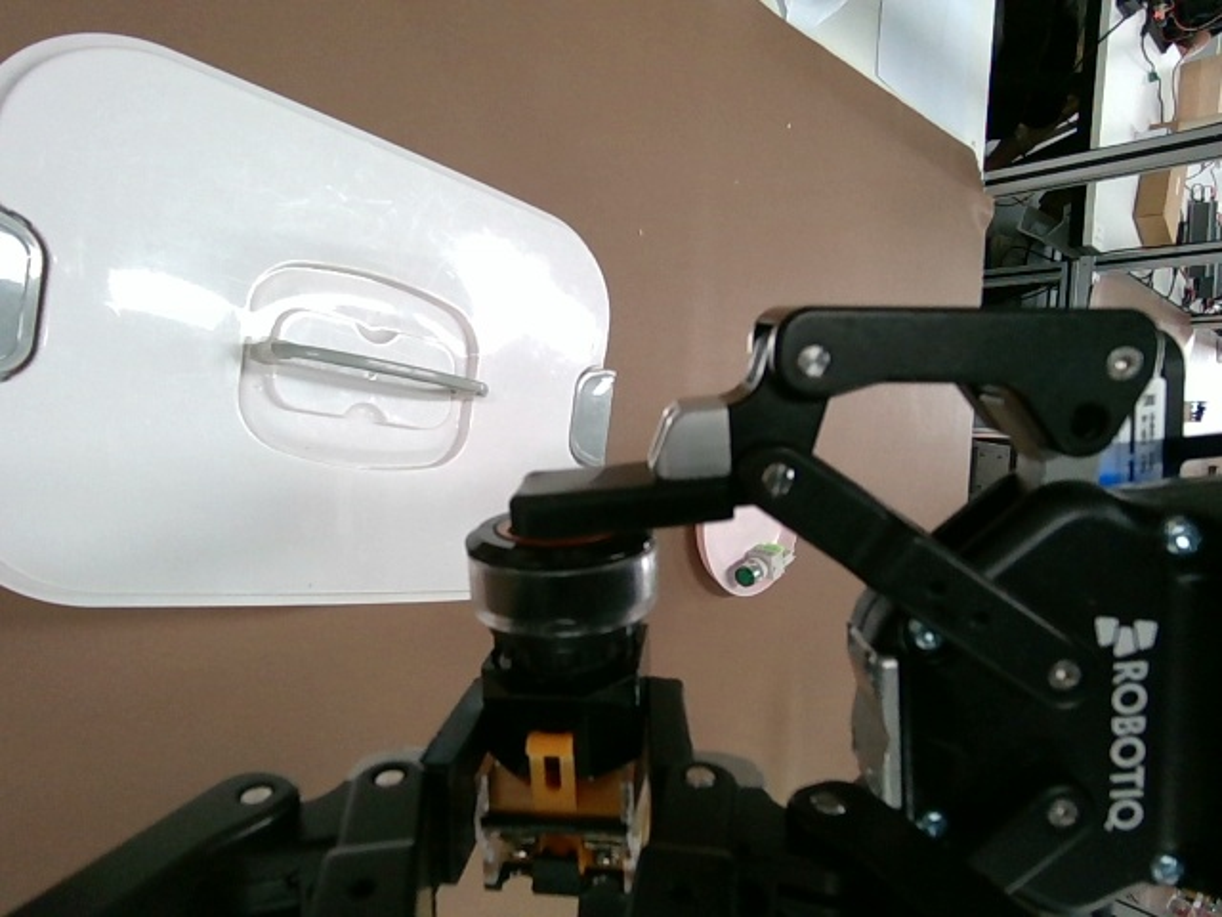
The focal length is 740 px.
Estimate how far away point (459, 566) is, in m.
0.417
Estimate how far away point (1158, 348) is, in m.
0.122
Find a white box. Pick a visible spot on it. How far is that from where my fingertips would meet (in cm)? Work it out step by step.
Where the fingertips would meet: pixel (570, 746), depth: about 16.4 cm
White box: pixel (193, 230), depth: about 31.4 cm
Forward = object depth - fingertip depth = 31.4 - 16.4 = 15.0 cm
Right of the fingertips: about -17.1 cm
Down from the fingertips: about -16.3 cm
Total distance = sqrt(forward^2 + right^2 + down^2) = sqrt(15.0^2 + (-17.1)^2 + (-16.3)^2) = 28.0 cm
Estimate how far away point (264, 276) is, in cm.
33.6
